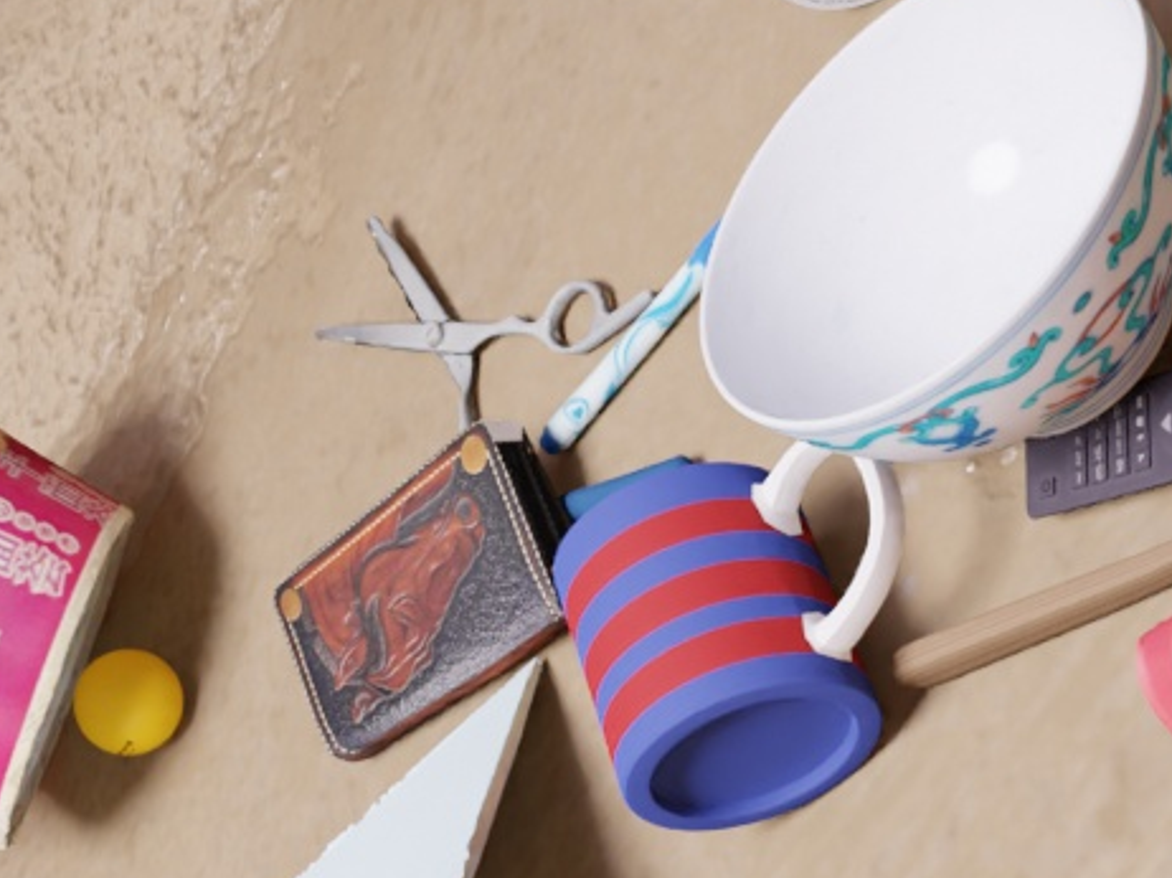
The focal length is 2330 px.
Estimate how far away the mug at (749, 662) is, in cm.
64.6
